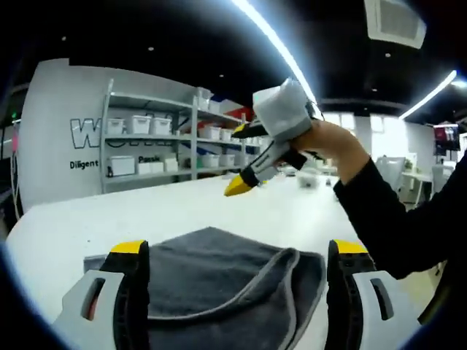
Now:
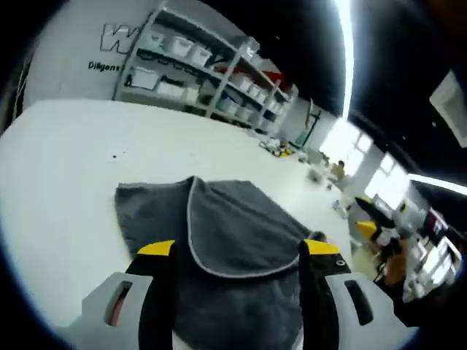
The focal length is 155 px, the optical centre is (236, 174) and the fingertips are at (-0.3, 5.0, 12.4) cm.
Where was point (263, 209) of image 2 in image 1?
[218, 249]
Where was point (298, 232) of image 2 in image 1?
[265, 257]
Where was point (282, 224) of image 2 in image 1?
[241, 256]
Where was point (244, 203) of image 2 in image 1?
[193, 251]
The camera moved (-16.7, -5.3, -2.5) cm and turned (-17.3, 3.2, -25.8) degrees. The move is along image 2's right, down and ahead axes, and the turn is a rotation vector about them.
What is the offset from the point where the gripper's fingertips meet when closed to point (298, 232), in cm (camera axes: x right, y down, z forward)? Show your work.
Same point in image 1: (265, 257)
Lens distortion: too large to triangulate
Depth by eye ~ 33.0 cm
Right of the camera ~ 14.7 cm
Down from the camera ~ 13.9 cm
Offset = (right, down, depth) - fingertips = (14.7, 13.9, 33.0) - (-0.3, 5.0, 12.4) = (15.0, 8.9, 20.6) cm
Would the fingertips close on that exact spot? no
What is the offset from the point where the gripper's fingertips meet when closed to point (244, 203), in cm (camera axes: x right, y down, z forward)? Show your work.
Same point in image 1: (193, 251)
Lens distortion: too large to triangulate
Depth by eye ~ 34.2 cm
Right of the camera = (x - centre x) * depth / focal length = (244 - 236) * 34.2 / 155 = 1.8 cm
Down from the camera = (y - centre y) * depth / focal length = (203 - 174) * 34.2 / 155 = 6.4 cm
Offset = (right, down, depth) - fingertips = (1.8, 6.4, 34.2) - (-0.3, 5.0, 12.4) = (2.1, 1.4, 21.8) cm
Would the fingertips close on that exact spot? no
